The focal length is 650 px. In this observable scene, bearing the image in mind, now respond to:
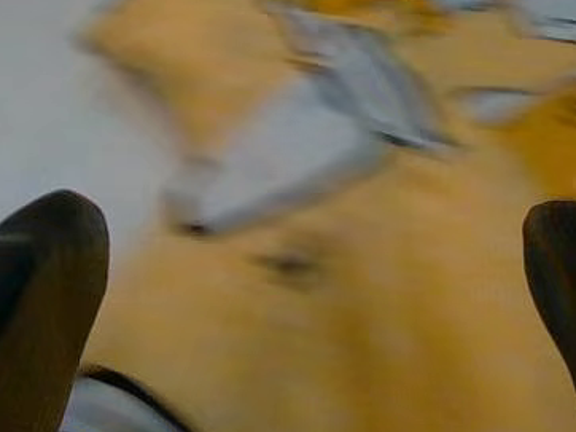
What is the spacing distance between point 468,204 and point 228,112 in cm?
14.6

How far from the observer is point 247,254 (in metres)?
0.31

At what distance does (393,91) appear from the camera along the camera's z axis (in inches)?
14.35

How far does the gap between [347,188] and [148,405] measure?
0.13 meters

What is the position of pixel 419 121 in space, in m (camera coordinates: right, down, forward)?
(0.071, -0.051, 0.352)

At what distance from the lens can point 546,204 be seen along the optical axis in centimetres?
10.6

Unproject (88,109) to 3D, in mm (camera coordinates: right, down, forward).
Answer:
(-128, -68, 405)

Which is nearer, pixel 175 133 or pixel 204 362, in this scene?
pixel 204 362

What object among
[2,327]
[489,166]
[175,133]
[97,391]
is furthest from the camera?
[175,133]

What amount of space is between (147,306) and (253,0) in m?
0.25

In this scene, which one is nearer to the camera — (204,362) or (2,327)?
(2,327)

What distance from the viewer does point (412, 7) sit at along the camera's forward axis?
56.2 centimetres

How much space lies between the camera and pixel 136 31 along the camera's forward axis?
0.44m

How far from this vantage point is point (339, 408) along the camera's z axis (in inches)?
11.17

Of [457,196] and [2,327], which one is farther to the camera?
[457,196]

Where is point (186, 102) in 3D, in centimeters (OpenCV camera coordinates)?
(-6.1, -6.8, 38.5)

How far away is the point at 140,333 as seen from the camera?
288 mm

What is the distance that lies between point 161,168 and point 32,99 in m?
0.12

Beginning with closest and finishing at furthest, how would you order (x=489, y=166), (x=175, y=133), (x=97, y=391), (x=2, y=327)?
1. (x=2, y=327)
2. (x=97, y=391)
3. (x=489, y=166)
4. (x=175, y=133)

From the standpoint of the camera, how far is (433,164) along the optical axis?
0.32 metres

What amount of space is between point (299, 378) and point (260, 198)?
0.08 meters

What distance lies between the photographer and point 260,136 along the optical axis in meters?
0.34

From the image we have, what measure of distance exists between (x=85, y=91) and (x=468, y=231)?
0.872ft
